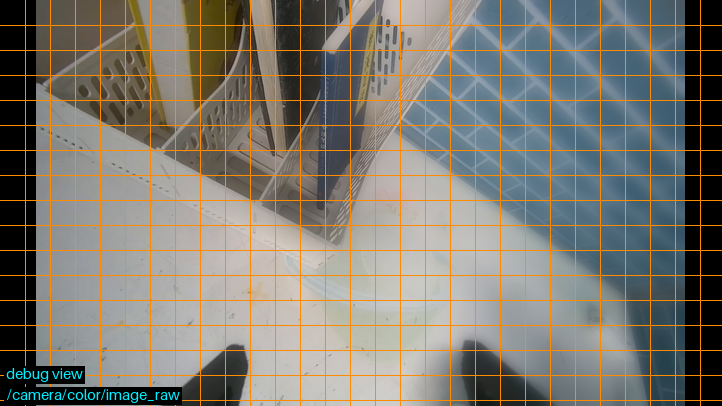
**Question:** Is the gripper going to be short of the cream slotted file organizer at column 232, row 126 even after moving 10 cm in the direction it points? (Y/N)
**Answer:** Y

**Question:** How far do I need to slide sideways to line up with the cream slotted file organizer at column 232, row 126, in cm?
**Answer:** Left: 14.6 cm

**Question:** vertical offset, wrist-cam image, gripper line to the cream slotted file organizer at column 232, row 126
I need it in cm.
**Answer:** Up: 5.5 cm

